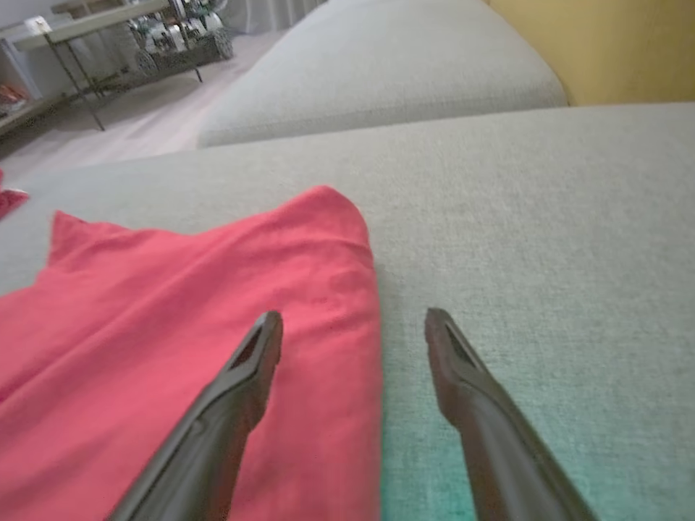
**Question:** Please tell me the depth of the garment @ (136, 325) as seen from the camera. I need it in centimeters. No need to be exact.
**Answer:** 14

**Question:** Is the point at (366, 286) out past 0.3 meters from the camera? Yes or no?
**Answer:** no

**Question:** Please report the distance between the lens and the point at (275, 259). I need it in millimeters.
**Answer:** 157

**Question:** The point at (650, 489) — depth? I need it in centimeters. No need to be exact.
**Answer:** 10

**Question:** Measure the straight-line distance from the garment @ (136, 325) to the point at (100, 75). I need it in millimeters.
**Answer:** 3127

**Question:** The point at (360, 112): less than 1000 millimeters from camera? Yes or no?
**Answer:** yes

